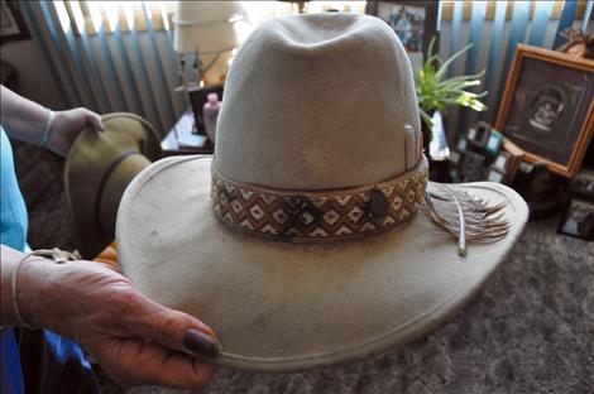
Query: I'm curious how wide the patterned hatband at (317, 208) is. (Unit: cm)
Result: 4.2 centimeters
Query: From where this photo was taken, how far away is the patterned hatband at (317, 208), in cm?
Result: 46.5 centimeters
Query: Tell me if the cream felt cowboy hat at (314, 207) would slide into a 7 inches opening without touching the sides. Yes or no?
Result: no
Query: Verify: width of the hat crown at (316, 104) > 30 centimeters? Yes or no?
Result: no
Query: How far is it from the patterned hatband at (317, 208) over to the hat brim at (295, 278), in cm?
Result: 6.1 centimeters
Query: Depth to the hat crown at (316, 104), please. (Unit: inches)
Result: 17.7 inches
